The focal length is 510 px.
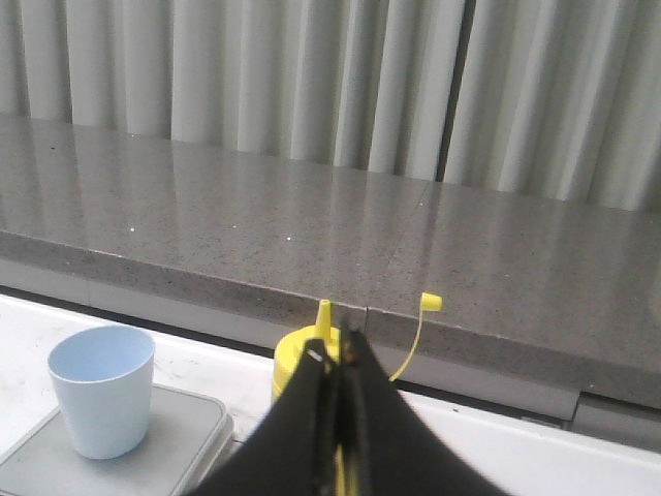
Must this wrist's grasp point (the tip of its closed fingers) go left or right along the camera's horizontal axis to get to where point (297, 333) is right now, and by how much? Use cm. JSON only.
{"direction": "left", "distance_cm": 2.3}

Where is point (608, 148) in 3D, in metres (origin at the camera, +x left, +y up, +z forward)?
(-0.573, 0.179, 1.045)

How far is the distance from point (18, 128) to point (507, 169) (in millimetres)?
1096

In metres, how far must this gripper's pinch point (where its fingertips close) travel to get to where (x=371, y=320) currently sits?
0.440

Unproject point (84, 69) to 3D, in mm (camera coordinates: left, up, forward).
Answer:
(613, 419, 1294)

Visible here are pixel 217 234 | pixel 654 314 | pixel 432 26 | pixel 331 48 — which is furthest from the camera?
pixel 331 48

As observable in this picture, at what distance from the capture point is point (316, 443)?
74 mm

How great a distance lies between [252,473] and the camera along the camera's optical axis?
0.066m

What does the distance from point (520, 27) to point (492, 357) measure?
0.743 m

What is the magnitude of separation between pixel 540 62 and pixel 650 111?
225 millimetres

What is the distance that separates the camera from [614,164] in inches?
41.40

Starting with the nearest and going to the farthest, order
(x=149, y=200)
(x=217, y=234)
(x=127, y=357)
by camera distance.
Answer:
(x=127, y=357)
(x=217, y=234)
(x=149, y=200)

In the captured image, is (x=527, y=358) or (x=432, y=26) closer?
(x=527, y=358)

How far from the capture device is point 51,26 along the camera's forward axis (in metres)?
1.292

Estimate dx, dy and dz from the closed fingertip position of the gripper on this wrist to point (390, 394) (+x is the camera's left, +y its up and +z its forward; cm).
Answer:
(-0.8, 0.5, -3.0)

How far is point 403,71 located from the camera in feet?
3.544

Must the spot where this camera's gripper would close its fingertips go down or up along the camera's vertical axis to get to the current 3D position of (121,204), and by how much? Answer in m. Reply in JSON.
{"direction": "up", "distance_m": 0.081}

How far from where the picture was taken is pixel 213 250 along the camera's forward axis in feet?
2.142

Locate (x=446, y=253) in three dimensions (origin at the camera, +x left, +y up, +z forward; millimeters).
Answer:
(-168, -25, 715)

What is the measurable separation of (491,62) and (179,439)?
2.997 feet

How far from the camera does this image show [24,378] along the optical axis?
54.0 centimetres

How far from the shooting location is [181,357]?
59.7 centimetres

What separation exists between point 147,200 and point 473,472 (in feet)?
2.630

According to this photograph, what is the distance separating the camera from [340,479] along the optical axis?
0.342ft

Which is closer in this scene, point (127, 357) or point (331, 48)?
point (127, 357)

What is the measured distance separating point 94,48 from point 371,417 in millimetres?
1420

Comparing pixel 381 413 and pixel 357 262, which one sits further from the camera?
pixel 357 262
